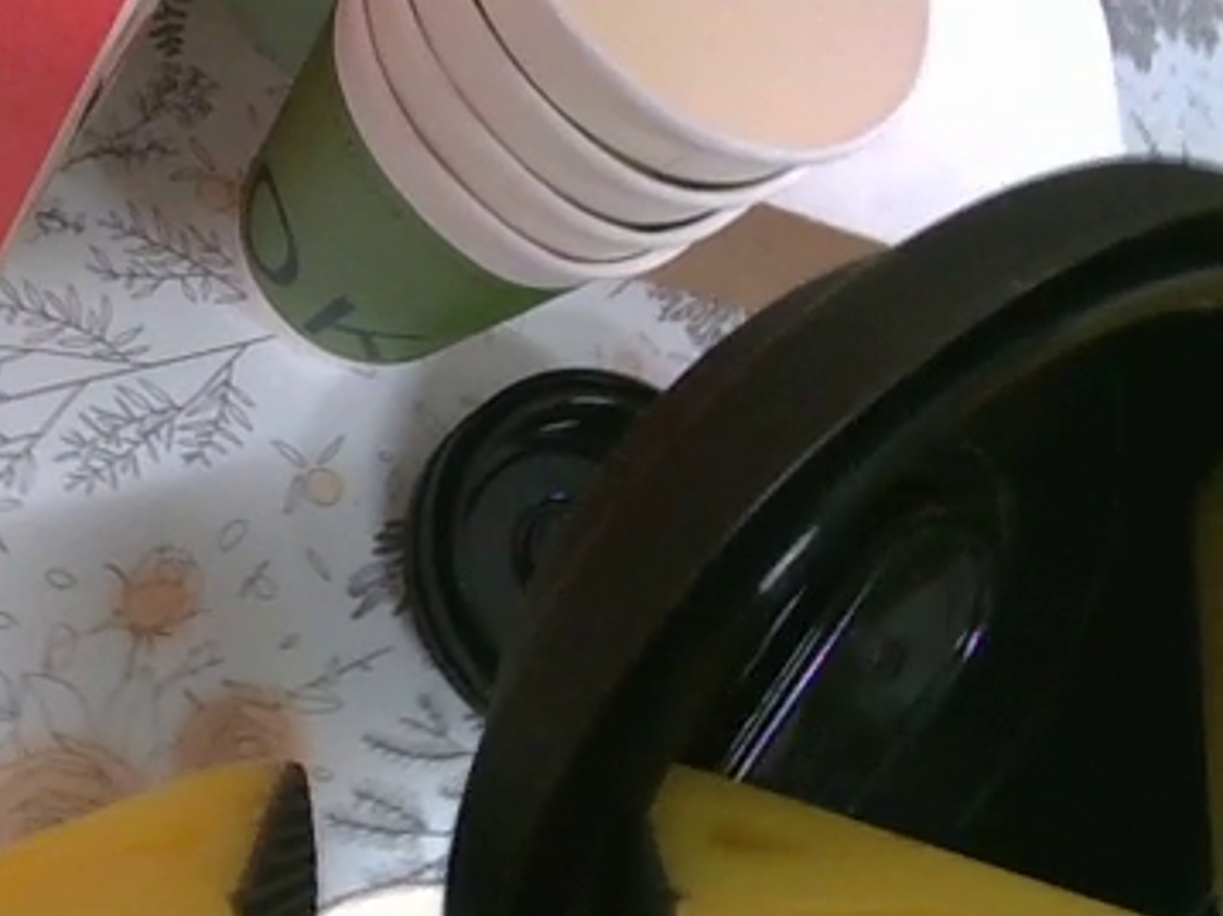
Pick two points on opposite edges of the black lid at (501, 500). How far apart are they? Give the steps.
Actual span ~ 7.5 cm
Edges: (424, 641), (574, 369)
Span in the image = sqrt((574 - 424)**2 + (641 - 369)**2) = 311 px
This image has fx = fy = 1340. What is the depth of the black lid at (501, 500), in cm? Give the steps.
Depth = focal length * actual span / span in the image = 1340 * 7.5 / 311 = 32.3 cm
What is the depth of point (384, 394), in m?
0.33
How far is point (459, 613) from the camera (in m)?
0.29
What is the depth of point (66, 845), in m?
0.08
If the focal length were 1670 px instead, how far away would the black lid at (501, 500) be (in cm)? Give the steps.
Depth = focal length * actual span / span in the image = 1670 * 7.5 / 311 = 40.3 cm
